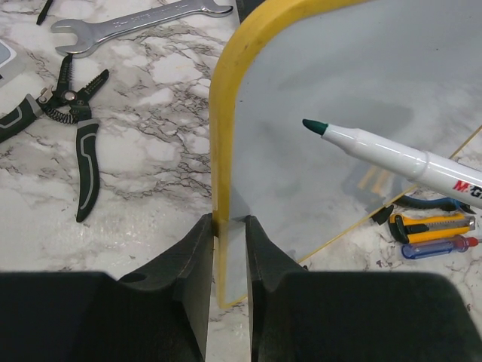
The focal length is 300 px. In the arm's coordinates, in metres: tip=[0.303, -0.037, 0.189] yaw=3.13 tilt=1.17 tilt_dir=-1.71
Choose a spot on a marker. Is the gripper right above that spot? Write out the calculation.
Marker: at (457, 181)
Where the gripper would land: (230, 222)
Error right in the image ≈ 0.042 m
Error up in the image ≈ 0.000 m
Image right, in the arm's axes = (cos(yaw), sin(yaw)) = (cos(3.13), sin(3.13)) = (-1.000, 0.012)
Image up, in the arm's axes = (-sin(yaw), cos(yaw)) = (-0.012, -1.000)
Move = error right × image right + error up × image up = 0.042 × (-1.000, 0.012) + 0.000 × (-0.012, -1.000) = (-0.042, 0.001) m
New position = tip + move = (0.303, -0.037) + (-0.042, 0.001) = (0.261, -0.036) m
Length of the move = √((-0.042)² + 0.001²) = 0.042 m
Lined up (within 0.02 m)? 0.042 ≥ 0.02, so no
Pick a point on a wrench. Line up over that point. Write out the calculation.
Wrench: at (91, 34)
Where the gripper would land: (230, 222)
Error right in the image ≈ -0.123 m
Error up in the image ≈ 0.227 m
Image right, in the arm's axes = (cos(yaw), sin(yaw)) = (cos(3.13), sin(3.13)) = (-1.000, 0.012)
Image up, in the arm's axes = (-sin(yaw), cos(yaw)) = (-0.012, -1.000)
Move = error right × image right + error up × image up = -0.123 × (-1.000, 0.012) + 0.227 × (-0.012, -1.000) = (0.120, -0.228) m
New position = tip + move = (0.303, -0.037) + (0.120, -0.228) = (0.423, -0.265) m
Length of the move = √(0.120² + (-0.228)²) = 0.258 m
Already lined up (within 0.02 m)? 0.258 ≥ 0.02, so no
